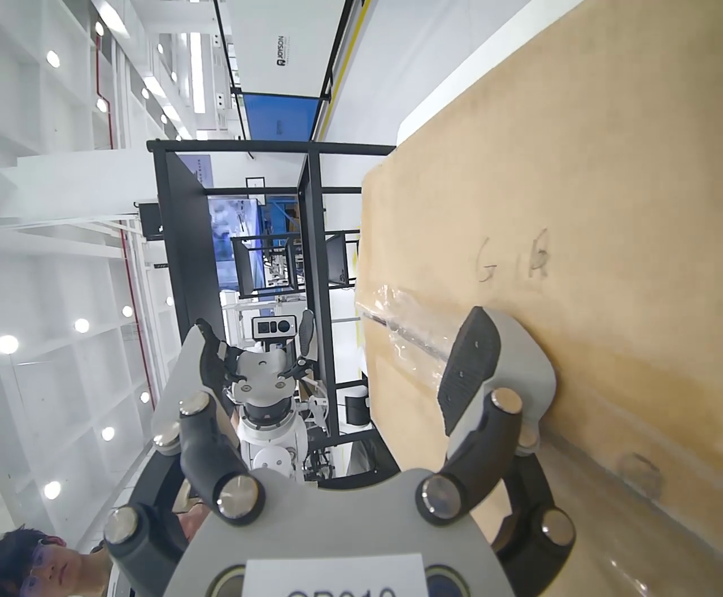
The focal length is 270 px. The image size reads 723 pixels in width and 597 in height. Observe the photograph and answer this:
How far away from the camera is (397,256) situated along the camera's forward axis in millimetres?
187

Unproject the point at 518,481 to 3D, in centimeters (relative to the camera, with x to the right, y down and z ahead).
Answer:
(4.7, 5.2, 7.6)

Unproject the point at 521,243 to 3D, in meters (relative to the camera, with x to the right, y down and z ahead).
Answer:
(0.059, -0.019, 0.095)

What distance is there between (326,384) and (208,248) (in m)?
0.537

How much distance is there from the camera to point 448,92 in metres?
0.361

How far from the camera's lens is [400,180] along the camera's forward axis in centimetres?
17.1

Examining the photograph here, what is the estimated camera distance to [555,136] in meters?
0.077

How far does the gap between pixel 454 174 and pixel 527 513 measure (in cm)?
12.5

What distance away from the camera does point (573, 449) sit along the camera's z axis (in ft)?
0.279

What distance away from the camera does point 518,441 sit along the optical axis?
68mm

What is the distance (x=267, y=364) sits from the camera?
32.2 centimetres

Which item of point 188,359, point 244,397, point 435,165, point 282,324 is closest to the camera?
point 188,359

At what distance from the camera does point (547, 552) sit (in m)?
0.061

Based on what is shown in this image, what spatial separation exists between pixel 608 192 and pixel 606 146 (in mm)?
12

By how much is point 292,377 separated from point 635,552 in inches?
11.81

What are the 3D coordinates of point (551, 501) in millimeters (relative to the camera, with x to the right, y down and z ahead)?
(54, 55, 71)

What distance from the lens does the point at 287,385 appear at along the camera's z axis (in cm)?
32.8

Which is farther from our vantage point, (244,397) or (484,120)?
(244,397)

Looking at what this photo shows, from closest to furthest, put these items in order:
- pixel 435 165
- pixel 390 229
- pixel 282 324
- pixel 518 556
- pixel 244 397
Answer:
pixel 518 556
pixel 435 165
pixel 390 229
pixel 244 397
pixel 282 324

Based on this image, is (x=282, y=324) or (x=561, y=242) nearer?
(x=561, y=242)

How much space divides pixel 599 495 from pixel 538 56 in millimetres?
134

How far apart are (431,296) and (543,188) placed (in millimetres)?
74

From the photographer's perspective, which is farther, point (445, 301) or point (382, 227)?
point (382, 227)
